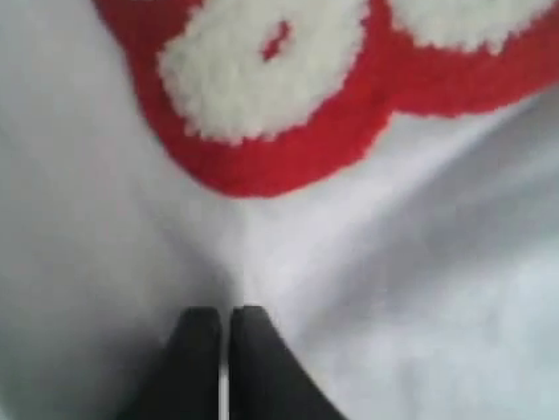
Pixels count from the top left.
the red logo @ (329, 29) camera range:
105 millimetres.
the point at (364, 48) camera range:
107 millimetres.
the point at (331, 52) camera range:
106 millimetres.
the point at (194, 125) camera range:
108 millimetres.
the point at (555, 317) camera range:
128 millimetres.
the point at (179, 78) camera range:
106 millimetres.
